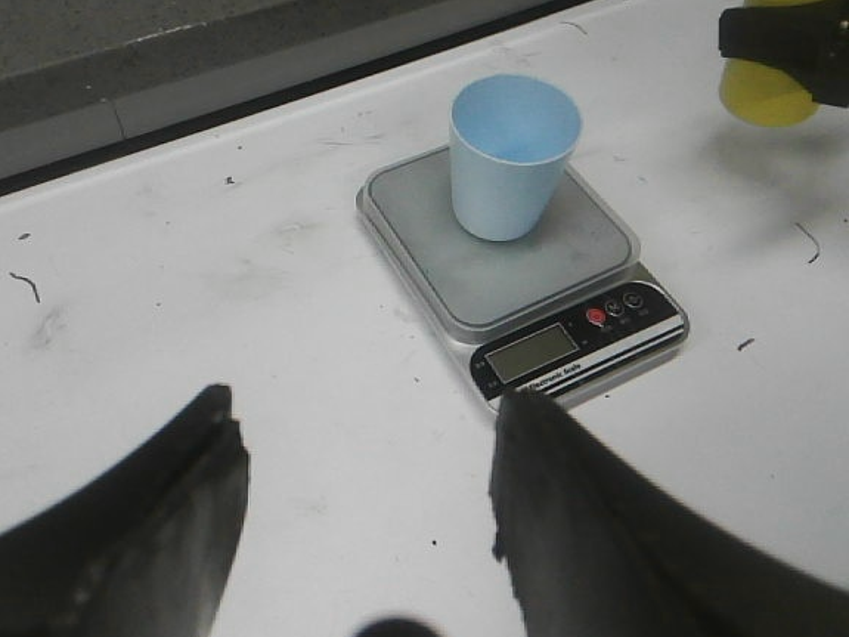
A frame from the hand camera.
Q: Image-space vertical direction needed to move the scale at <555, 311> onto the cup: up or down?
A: up
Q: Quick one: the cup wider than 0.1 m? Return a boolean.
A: false
